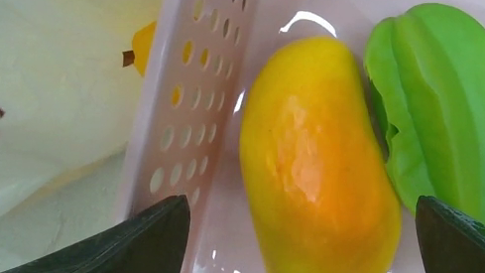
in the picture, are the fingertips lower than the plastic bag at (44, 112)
Yes.

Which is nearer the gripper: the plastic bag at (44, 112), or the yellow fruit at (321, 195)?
The yellow fruit.

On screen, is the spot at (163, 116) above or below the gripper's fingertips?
Above.

